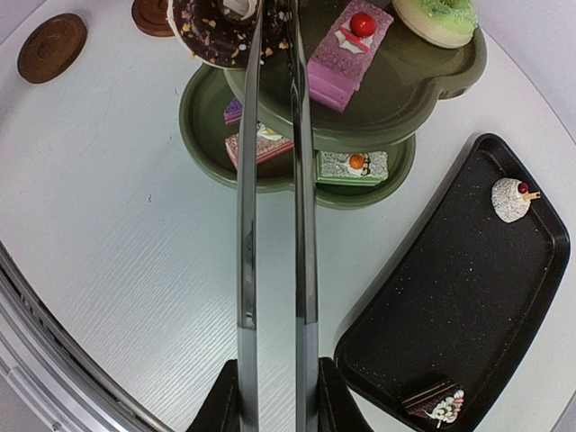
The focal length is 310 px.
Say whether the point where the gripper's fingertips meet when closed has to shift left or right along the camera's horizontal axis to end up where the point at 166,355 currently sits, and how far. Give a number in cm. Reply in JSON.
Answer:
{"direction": "left", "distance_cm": 11.5}

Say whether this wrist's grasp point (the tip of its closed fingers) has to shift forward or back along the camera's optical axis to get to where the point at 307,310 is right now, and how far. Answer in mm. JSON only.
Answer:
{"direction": "back", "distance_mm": 17}

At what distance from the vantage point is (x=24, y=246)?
0.267m

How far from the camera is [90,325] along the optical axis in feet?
0.878

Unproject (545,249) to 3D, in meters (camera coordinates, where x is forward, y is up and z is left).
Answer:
(0.334, -0.048, -0.383)

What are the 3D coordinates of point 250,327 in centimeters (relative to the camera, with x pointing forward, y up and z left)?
(7.3, -2.7, 0.8)

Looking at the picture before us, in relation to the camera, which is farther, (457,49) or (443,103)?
(443,103)

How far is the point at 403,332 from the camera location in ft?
0.980

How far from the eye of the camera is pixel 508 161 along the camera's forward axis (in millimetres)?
322

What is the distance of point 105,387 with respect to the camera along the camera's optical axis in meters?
0.263

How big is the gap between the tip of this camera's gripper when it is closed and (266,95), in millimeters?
132

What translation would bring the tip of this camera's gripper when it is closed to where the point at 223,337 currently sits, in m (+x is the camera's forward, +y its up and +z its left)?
(0.188, -0.066, 0.056)

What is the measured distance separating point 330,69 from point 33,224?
1.114ft

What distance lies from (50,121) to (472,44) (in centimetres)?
43.5

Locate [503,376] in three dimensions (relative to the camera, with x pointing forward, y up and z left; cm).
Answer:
(28.8, -20.5, -28.4)

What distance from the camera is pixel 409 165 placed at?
0.306 metres

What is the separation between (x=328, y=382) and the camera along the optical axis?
0.239 feet

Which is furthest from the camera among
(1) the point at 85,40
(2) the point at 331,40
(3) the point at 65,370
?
(1) the point at 85,40

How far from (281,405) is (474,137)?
0.392 m

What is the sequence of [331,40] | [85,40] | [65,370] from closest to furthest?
1. [331,40]
2. [65,370]
3. [85,40]

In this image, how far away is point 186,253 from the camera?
28.7 cm

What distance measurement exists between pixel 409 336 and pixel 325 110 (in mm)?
260

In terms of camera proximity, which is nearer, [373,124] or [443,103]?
[373,124]

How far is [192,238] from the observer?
0.948 ft

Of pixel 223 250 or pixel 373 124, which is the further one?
pixel 223 250

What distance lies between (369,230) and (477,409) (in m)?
0.280

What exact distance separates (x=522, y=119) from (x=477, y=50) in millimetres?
274
